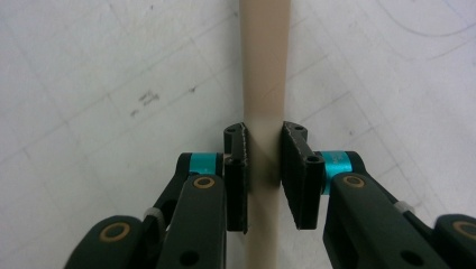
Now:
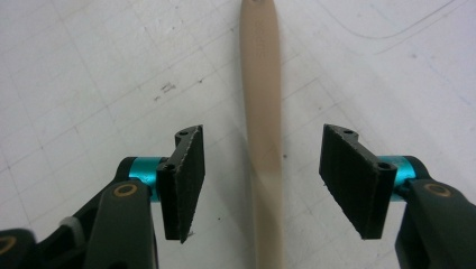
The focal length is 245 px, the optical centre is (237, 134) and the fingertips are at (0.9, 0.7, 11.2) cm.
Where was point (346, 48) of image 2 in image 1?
[391, 49]
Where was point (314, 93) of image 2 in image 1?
[345, 112]
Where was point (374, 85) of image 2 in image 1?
[423, 104]
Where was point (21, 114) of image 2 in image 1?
out of view
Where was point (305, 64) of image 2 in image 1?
[336, 70]
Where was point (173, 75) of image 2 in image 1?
[155, 80]
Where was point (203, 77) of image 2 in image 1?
[197, 85]
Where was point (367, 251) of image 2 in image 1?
out of view
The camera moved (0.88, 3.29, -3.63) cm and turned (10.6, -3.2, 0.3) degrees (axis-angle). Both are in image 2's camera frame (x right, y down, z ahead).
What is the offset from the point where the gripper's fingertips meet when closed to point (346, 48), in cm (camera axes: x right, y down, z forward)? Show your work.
Match in image 1: (391, 49)
Lens distortion: small
Corrected for the turn = (391, 49) rotated by (-10.6, 3.2, -0.3) degrees = (403, 94)
Parallax in x = 403 - 346 = 57 px
Pixels from centre = 403 - 237 = 166 px
Depth = (focal length · move right - pixels from centre · move ahead) / parallax = (245 · 0.88 - 166 · (-3.63)) / 57 = (215.6 - (-602.58)) / 57 = 818.18 / 57 = 14.4 cm
Right of the camera = (x - centre x) · depth / focal length = (346 - 237) · 14.4 / 245 = 6.4 cm
Down from the camera = (y - centre y) · depth / focal length = (48 - 134) · 14.4 / 245 = -5.1 cm
From the fingertips = (right, down, depth) - fingertips = (6.4, -5.1, 14.4) - (0.9, 0.7, 11.2) = (5.5, -5.8, 3.2) cm
Is that point where the fingertips would close? no
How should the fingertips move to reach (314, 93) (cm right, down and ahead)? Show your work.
Match in image 1: (345, 112)
Lens distortion: small
Corrected for the turn = (345, 112) rotated by (-10.6, 3.2, -0.3) degrees = (362, 157)
Parallax in y = 157 - 93 = 64 px
Pixels from centre = 157 - 134 = 23 px
Depth = (focal length · move down - pixels from centre · move ahead) / parallax = (245 · 3.29 - 23 · (-3.63)) / 64 = (806.05 - (-83.49)) / 64 = 889.54 / 64 = 13.9 cm
Right of the camera = (x - centre x) · depth / focal length = (314 - 237) · 13.9 / 245 = 4.4 cm
Down from the camera = (y - centre y) · depth / focal length = (93 - 134) · 13.9 / 245 = -2.3 cm
From the fingertips = (right, down, depth) - fingertips = (4.4, -2.3, 13.9) - (0.9, 0.7, 11.2) = (3.5, -3.0, 2.7) cm
Is that point where the fingertips would close? no
